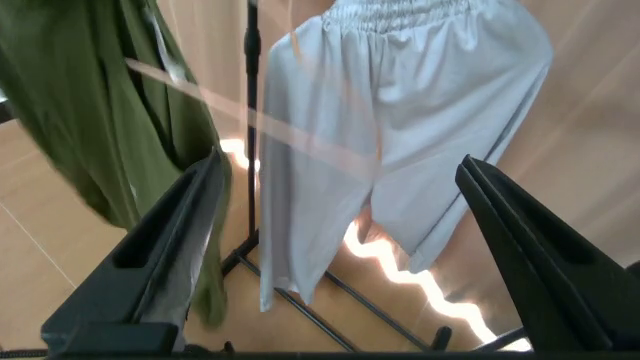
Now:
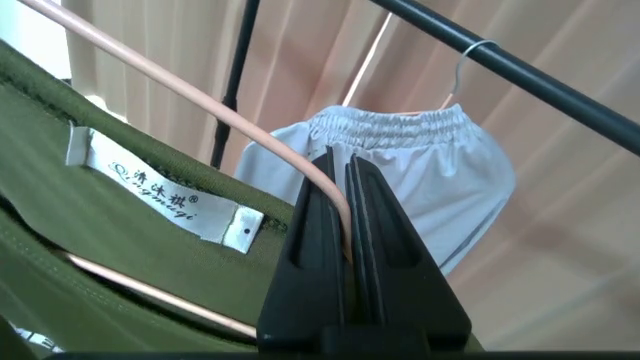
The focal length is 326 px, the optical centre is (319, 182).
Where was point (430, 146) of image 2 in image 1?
[446, 19]
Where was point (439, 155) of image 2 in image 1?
[456, 28]
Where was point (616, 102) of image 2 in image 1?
out of view
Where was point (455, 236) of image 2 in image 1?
[493, 124]
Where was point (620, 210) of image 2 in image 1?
out of view
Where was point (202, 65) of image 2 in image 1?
[225, 15]
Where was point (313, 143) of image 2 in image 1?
[327, 36]
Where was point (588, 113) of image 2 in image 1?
out of view
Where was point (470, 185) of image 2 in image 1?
[499, 60]
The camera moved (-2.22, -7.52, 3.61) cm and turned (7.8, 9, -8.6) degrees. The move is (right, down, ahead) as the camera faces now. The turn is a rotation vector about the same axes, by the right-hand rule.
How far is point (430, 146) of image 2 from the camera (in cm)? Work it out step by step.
Same point in image 1: (446, 19)
Lens distortion: small
Without the rotation = (446, 19) rotated by (-7.8, -9, 8.6) degrees = (402, 92)
Disparity in y = 92 - 146 = -54 px
Pixels from centre = 92 - 182 = -90 px
Depth = (focal length * move down - pixels from centre * move ahead) / disparity = (326 * (-7.52) - (-90) * 3.61) / (-54) = (-2451.52 - (-324.9)) / (-54) = -2126.62 / (-54) = 39.4 cm
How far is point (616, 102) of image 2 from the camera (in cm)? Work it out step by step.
Same point in image 1: out of view, so can't triangulate
Depth: about 50.8 cm
